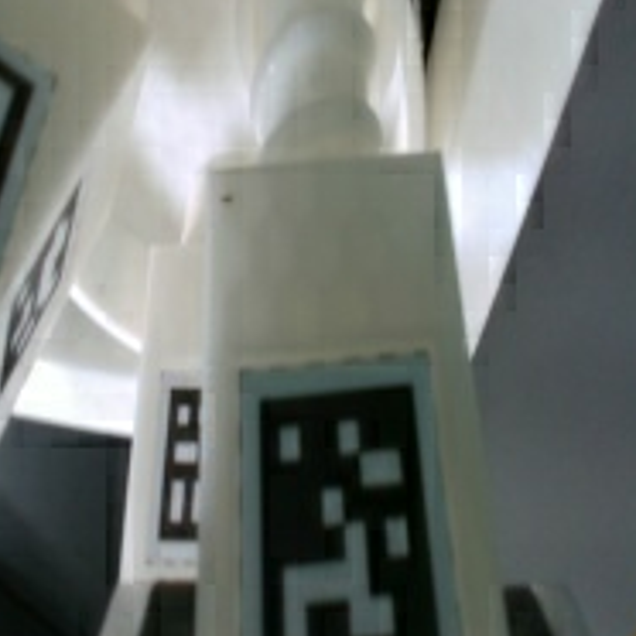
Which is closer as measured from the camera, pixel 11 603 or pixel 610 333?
pixel 610 333

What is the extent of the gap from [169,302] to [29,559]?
226 millimetres

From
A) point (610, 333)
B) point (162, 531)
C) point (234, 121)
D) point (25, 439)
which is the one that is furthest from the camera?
point (25, 439)

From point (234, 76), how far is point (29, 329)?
0.204 ft

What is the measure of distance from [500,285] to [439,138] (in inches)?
2.96

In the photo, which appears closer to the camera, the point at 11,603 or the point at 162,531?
the point at 162,531

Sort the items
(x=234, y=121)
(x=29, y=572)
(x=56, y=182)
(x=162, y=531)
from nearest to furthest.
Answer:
(x=56, y=182)
(x=162, y=531)
(x=234, y=121)
(x=29, y=572)

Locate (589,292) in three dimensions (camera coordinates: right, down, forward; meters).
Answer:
(0.093, -0.005, 0.188)

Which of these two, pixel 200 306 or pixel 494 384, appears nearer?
pixel 200 306

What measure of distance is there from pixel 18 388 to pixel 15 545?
0.22 meters

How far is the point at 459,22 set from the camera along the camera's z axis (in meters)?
0.12

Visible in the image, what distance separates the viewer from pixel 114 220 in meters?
0.16

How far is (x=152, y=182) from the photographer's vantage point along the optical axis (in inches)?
6.21

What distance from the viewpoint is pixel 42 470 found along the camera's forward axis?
25.7 cm

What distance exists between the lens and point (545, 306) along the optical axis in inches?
7.56

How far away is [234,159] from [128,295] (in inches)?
1.55

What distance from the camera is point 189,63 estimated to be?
13.9 cm

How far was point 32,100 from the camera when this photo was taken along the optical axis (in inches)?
3.67

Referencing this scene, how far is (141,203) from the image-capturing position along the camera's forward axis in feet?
0.53

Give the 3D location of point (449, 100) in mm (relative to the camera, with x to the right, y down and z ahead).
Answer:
(29, -27, 119)

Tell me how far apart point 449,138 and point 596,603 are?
0.807ft

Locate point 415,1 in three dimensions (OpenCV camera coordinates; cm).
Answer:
(2.3, -4.3, 13.2)

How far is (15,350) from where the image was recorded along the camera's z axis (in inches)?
3.88
